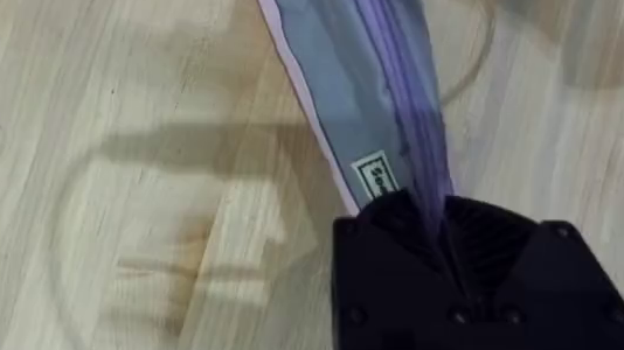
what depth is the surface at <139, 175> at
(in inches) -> About 10.0 in
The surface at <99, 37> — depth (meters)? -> About 0.254 m
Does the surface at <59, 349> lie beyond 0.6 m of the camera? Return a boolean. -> False
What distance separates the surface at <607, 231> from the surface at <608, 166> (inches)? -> About 1.8 in
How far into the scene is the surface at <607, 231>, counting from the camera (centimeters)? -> About 29.2 cm
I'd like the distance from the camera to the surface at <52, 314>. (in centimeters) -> About 24.7 cm
